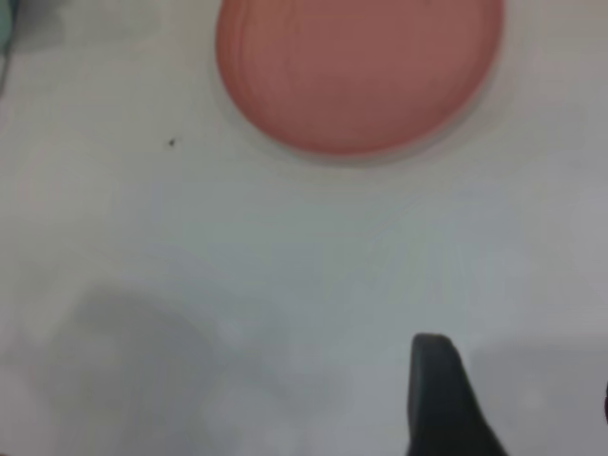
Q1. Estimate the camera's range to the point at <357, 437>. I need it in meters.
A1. 0.352

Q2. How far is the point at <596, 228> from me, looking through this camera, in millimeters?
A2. 347

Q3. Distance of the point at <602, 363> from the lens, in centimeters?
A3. 32.8

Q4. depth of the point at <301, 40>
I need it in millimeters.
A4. 429

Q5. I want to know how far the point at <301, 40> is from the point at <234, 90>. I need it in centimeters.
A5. 6.2

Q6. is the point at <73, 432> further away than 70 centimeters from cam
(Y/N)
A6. N

